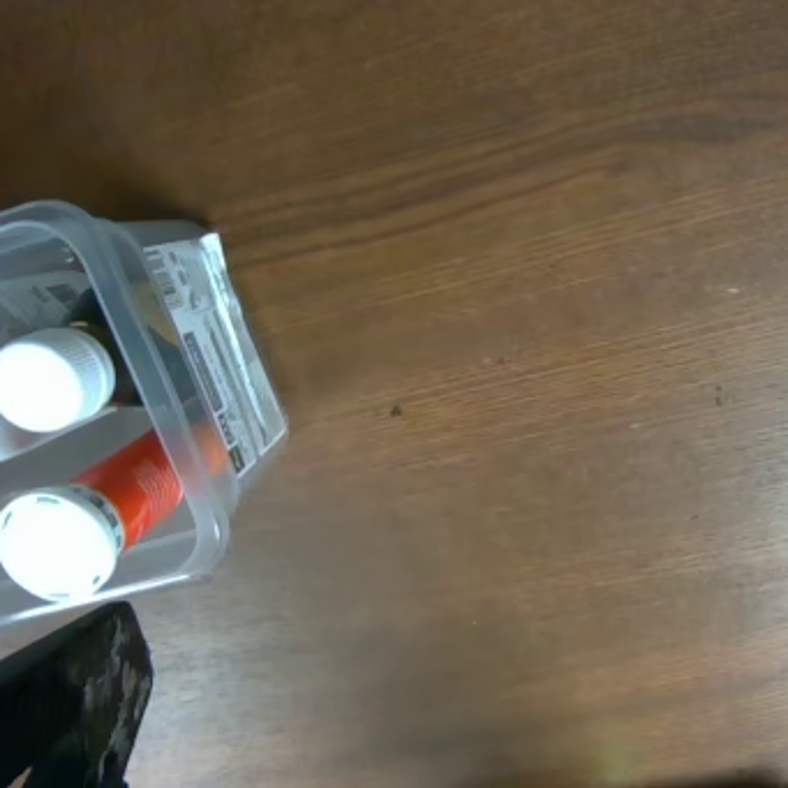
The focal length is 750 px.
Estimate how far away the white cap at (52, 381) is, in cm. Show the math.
Physical size: about 2.9 cm
Edge pixels: (33, 333), (69, 423)
Size in the image = sqrt((69 - 33)^2 + (423 - 333)^2) = 97 px
Depth = focal length * physical size / size in the image = 750 * 2.9 / 97 = 22.4 cm
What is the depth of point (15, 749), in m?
0.066
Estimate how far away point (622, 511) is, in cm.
34.1
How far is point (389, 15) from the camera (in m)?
0.296
